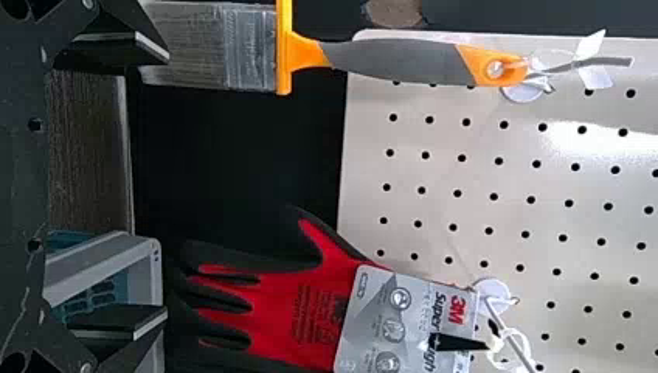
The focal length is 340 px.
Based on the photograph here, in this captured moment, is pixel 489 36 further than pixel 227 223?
No

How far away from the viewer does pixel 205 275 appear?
1.262 ft

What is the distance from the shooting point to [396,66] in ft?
0.69

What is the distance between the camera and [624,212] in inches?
13.24

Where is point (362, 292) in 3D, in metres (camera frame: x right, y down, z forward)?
(0.031, 0.101, 0.315)

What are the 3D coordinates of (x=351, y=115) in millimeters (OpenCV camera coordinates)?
(23, -73, 354)

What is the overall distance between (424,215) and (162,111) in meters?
0.32

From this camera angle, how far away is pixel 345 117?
0.36 meters

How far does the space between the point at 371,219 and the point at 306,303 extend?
113 mm

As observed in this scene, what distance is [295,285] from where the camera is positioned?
360mm

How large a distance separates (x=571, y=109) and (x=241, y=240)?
0.38 meters

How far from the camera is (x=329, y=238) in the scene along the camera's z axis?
0.35 metres

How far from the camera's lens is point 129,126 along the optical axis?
397 millimetres

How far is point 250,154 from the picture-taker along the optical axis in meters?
0.39

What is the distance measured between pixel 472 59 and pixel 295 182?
0.24m

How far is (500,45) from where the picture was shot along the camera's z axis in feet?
1.04

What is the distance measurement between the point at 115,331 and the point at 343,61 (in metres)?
0.19

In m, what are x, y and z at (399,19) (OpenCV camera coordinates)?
(0.075, -0.178, 0.359)

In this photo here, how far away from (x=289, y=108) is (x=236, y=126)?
66 mm
